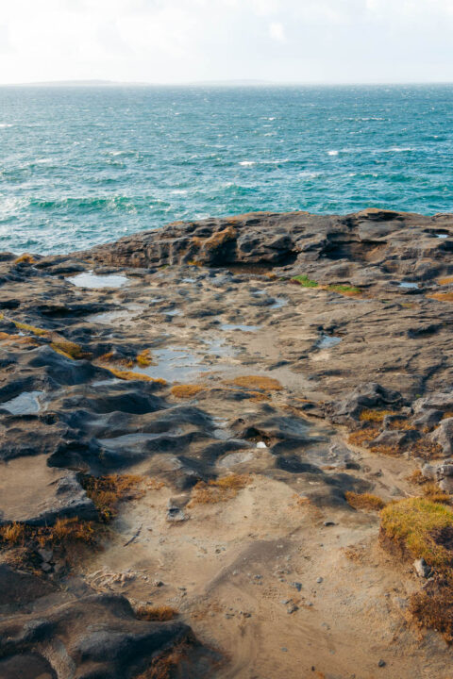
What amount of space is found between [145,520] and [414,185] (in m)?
71.7

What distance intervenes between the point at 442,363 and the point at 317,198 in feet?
162

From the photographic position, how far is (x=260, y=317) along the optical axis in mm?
28969

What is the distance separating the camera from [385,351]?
75.6 feet

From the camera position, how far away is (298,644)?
879 cm

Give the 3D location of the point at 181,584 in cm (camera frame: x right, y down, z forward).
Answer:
(-84, 460, 997)

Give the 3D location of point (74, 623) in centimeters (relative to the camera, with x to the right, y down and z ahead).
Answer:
(-234, 437, 814)

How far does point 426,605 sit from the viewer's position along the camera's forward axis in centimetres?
914

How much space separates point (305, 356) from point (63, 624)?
57.2ft

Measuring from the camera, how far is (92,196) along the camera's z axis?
69938 millimetres

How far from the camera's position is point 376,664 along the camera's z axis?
27.8 ft

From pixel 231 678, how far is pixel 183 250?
34563 mm

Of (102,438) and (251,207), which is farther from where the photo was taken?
(251,207)

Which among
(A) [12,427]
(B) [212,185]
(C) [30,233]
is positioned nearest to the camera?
(A) [12,427]

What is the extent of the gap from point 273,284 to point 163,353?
1222cm

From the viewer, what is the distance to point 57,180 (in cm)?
7981

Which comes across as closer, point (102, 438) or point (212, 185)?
point (102, 438)

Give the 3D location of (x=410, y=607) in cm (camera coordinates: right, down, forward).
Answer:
(320, 468, 924)

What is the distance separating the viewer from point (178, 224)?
1770 inches

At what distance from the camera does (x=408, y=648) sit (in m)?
8.72

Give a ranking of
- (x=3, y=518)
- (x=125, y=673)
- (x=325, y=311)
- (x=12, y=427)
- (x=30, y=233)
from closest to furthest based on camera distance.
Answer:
(x=125, y=673), (x=3, y=518), (x=12, y=427), (x=325, y=311), (x=30, y=233)

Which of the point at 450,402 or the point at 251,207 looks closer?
the point at 450,402

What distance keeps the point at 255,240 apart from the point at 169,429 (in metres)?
25.6
